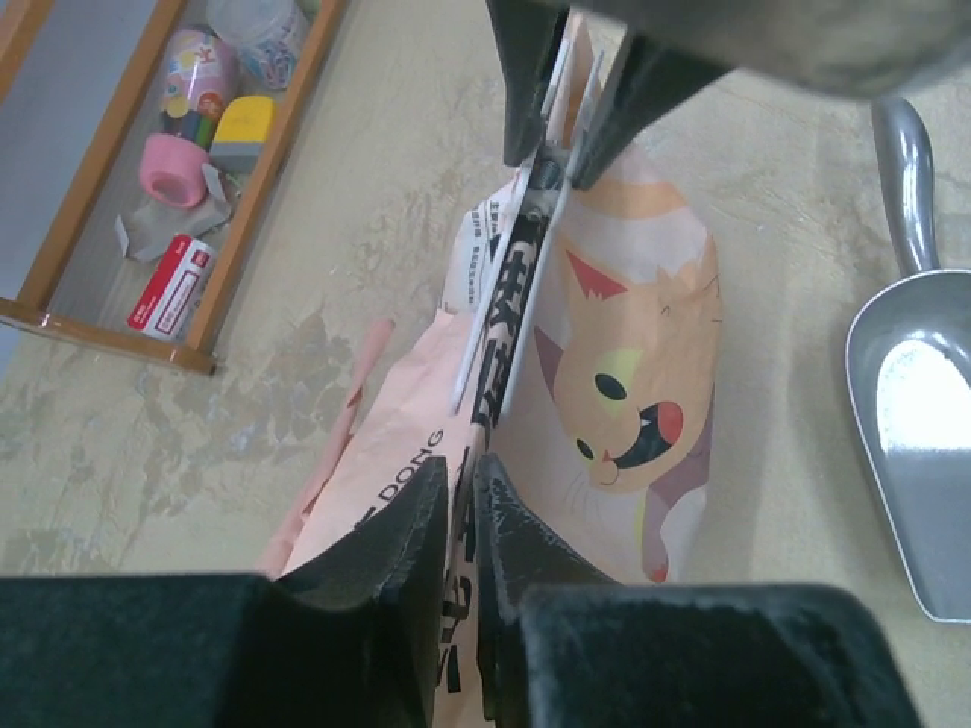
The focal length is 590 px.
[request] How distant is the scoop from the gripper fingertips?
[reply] 9.5 inches
